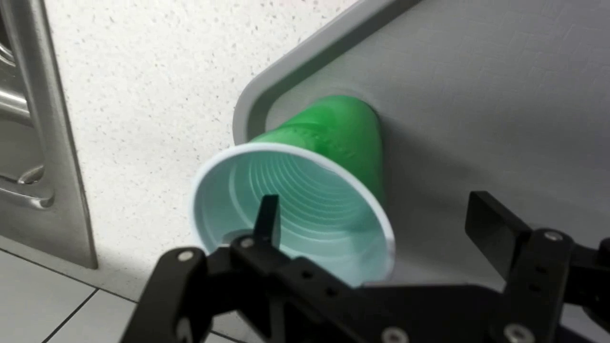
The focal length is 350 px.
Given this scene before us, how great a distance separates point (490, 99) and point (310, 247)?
13.5cm

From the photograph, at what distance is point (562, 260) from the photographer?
0.332 feet

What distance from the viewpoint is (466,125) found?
0.21 meters

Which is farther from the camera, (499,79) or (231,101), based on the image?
(231,101)

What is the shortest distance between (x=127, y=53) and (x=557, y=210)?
32.1 centimetres

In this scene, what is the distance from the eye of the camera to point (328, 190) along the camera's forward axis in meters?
0.20

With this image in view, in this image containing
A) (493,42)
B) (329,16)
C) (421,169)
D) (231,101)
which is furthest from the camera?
(231,101)

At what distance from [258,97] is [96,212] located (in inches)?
9.95

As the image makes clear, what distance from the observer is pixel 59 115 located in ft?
1.04

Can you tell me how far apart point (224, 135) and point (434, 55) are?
0.16m

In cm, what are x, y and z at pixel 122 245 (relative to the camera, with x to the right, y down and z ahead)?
(-20.6, 8.2, 39.0)

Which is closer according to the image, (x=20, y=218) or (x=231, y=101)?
(x=231, y=101)

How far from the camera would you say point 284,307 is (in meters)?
0.10

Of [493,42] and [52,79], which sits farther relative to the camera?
[52,79]

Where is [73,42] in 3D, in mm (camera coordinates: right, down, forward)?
(-185, -103, 276)

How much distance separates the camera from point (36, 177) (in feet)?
1.24

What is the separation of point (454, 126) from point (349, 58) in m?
0.08

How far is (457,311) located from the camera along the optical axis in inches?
3.44

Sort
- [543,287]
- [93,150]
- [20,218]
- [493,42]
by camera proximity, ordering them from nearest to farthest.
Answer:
1. [543,287]
2. [493,42]
3. [93,150]
4. [20,218]

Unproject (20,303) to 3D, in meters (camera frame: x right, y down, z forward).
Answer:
(-0.336, 0.154, 0.411)

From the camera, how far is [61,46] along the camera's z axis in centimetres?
28.1

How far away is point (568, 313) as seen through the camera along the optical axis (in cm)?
25.7

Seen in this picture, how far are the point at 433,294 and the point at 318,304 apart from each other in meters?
0.03
